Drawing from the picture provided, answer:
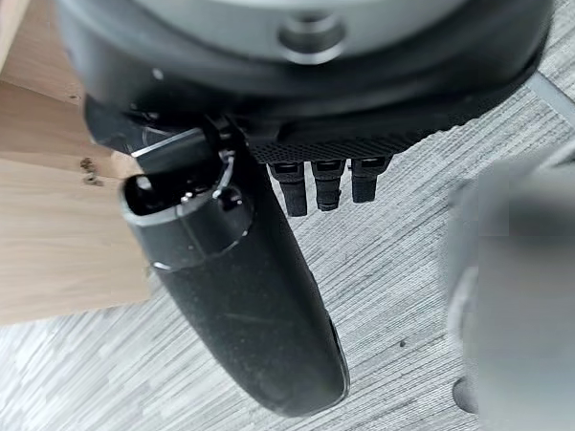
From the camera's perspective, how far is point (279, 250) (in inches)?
2.56

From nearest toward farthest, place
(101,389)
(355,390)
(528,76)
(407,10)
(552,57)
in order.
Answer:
(407,10)
(528,76)
(552,57)
(355,390)
(101,389)

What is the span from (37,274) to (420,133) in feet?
2.933

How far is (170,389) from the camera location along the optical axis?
0.924 m

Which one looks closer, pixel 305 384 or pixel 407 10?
pixel 407 10

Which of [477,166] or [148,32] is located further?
[477,166]

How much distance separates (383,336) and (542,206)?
0.557 metres

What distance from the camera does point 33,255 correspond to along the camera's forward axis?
702mm

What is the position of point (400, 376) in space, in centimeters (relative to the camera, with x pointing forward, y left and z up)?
(54.5, -21.9, -31.2)

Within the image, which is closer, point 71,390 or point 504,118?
point 504,118

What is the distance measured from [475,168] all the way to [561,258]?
0.506 meters

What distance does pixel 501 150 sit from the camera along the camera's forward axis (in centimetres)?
48.3

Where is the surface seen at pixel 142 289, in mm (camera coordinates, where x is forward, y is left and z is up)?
(860, 431, -219)

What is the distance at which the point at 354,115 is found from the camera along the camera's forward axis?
0.057 metres

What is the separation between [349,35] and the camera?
46 millimetres

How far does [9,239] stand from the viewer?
67.7 cm

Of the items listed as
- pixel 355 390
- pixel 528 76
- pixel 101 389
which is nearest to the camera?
pixel 528 76

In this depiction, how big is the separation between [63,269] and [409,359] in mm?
832

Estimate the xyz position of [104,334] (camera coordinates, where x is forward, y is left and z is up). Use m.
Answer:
(1.178, 0.745, -0.485)

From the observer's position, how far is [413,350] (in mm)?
535

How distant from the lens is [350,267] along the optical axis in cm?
61.4

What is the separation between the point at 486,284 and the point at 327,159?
4.8cm
